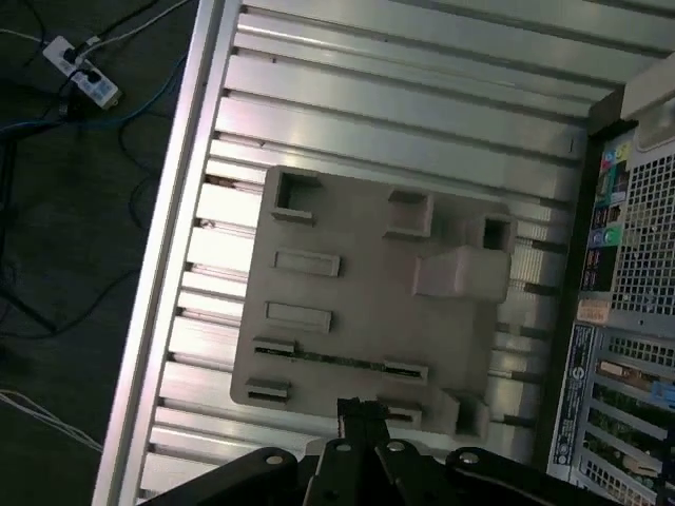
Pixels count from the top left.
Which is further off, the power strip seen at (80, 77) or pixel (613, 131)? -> The power strip seen at (80, 77).
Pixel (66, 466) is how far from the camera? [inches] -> 45.9 in.
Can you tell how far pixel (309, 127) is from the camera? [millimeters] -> 373 mm.
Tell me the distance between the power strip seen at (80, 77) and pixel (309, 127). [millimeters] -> 1113 mm.
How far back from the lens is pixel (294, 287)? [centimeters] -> 35.8 cm.
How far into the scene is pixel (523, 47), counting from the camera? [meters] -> 0.380 m.
